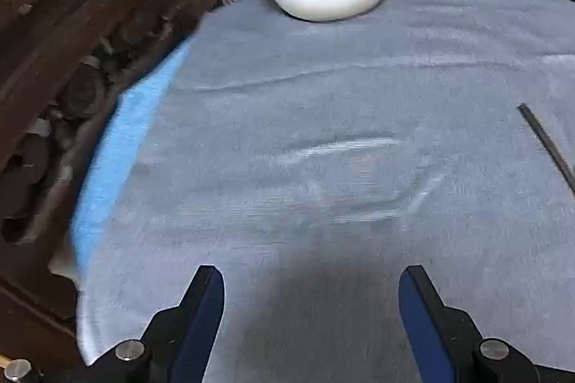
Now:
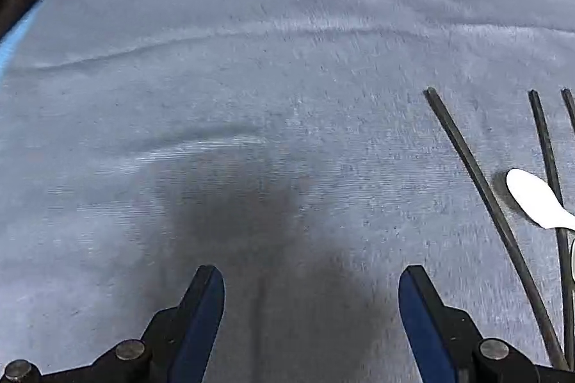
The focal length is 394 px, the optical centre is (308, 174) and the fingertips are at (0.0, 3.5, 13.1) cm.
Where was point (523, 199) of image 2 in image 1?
out of view
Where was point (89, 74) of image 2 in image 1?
[247, 95]
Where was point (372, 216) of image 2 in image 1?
[481, 195]
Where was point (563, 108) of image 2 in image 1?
out of view
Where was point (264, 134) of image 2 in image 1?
[398, 137]
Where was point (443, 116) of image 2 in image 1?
[533, 123]
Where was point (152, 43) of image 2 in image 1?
[300, 73]
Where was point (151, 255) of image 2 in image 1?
[309, 223]
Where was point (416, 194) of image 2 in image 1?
[515, 179]
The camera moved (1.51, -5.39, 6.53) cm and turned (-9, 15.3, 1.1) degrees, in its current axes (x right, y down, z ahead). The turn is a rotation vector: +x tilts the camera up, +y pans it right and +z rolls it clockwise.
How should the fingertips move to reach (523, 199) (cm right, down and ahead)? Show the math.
Same point in image 1: out of view, so can't triangulate
Estimated depth ≈ 21.2 cm
Right of the camera ≈ 13.0 cm
Down from the camera ≈ 1.5 cm
Offset = (right, down, depth) − fingertips = (13.0, 1.5, 21.2) − (0.0, 3.5, 13.1) = (13.0, -2.0, 8.1) cm
Between the fingers? no
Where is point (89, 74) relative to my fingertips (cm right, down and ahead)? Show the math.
Same point in image 1: (247, 95)
Lens distortion: too large to triangulate
Estimated depth ≈ 27.2 cm
Right of the camera ≈ -17.4 cm
Down from the camera ≈ -7.9 cm
Offset = (right, down, depth) − fingertips = (-17.4, -7.9, 27.2) − (0.0, 3.5, 13.1) = (-17.4, -11.4, 14.1) cm
Between the fingers? no
